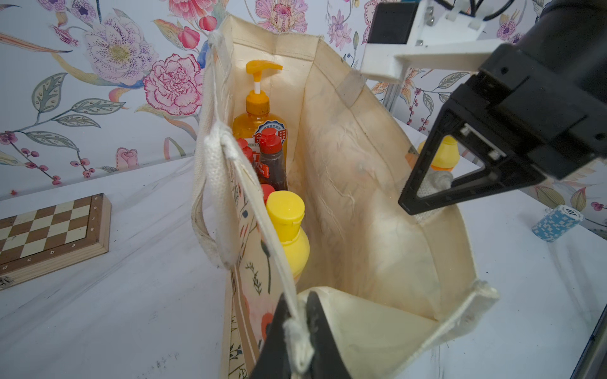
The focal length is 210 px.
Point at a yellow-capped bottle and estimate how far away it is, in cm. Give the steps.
Location: (285, 207)
Edge pixels: (279, 190), (306, 261)
Span in the image = sqrt((306 - 279)^2 + (261 - 190)^2) = 76 px
Real span ≈ 5.6 cm
Distance from the camera = focal length * real span / span in the image = 210 * 5.6 / 76 = 15.5 cm
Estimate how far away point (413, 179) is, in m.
0.159
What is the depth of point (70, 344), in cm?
27.7
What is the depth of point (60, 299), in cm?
31.2
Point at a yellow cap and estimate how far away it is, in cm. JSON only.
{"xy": [258, 100], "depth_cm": 30.5}
